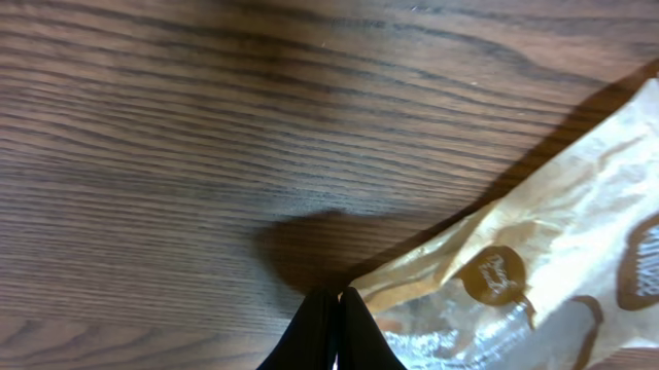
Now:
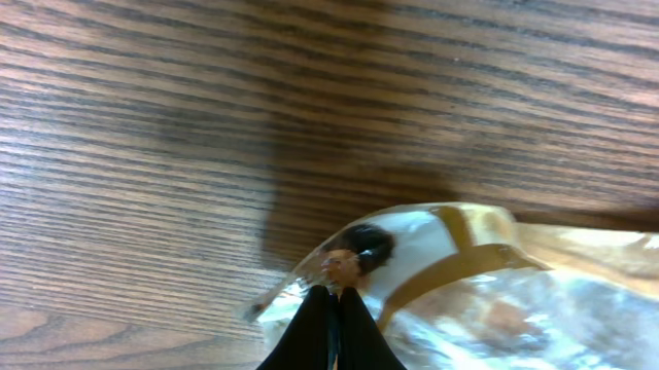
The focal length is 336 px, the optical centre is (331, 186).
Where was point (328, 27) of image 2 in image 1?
[295, 139]
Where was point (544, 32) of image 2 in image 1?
[404, 141]
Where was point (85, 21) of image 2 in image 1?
[159, 135]
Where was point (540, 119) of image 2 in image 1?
[411, 183]
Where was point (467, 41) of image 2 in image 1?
[367, 145]
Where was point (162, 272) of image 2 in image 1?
[183, 285]
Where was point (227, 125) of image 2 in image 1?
[236, 189]
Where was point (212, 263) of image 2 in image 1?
[219, 277]
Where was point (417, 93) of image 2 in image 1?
[344, 170]
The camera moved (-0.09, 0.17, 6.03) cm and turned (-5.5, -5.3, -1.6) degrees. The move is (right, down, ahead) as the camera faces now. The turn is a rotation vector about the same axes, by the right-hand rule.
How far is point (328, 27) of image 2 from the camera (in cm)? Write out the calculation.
Same point in image 1: (295, 139)
Lens distortion: small
With the camera's turn undone = (295, 139) rotated by (5.5, 5.3, 1.6) degrees = (328, 105)
Parallax in y = 105 - 27 = 78 px
Pixels from centre = 105 - 186 = -81 px
Depth = (focal length * move down - pixels from centre * move ahead) / parallax = (336 * 0.17 - (-81) * 6.03) / 78 = (57.12 - (-488.43)) / 78 = 545.55 / 78 = 7.0 cm
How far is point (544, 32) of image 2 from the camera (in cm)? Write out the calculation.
Same point in image 1: (404, 141)
Lens distortion: small
With the camera's turn undone = (404, 141) rotated by (5.5, 5.3, 1.6) degrees = (441, 109)
Parallax in x = 441 - 544 = -103 px
Pixels from centre = 441 - 331 = 110 px
Depth = (focal length * move right - pixels from centre * move ahead) / parallax = (336 * (-0.09) - 110 * 6.03) / (-103) = (-30.24 - 663.3) / (-103) = -693.54 / (-103) = 6.7 cm
